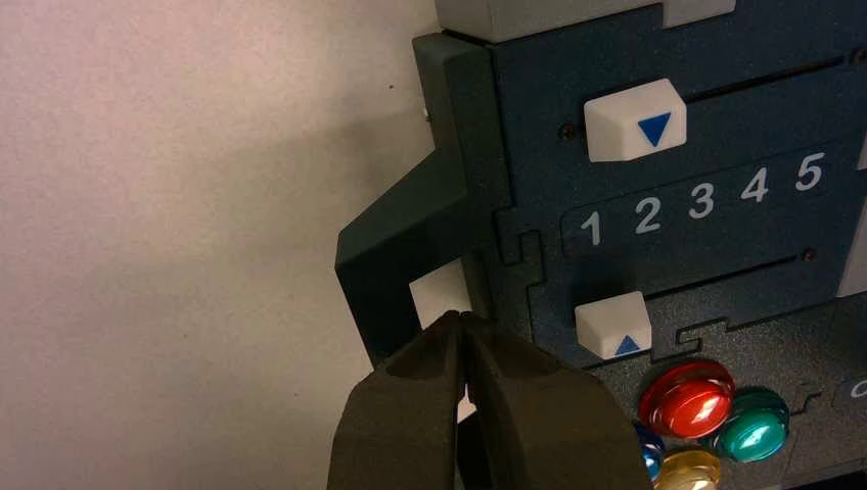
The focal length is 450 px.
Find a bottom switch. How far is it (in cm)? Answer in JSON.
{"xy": [612, 322], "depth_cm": 11.6}
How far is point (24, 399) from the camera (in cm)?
22.3
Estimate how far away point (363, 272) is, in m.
0.110
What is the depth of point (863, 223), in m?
0.125
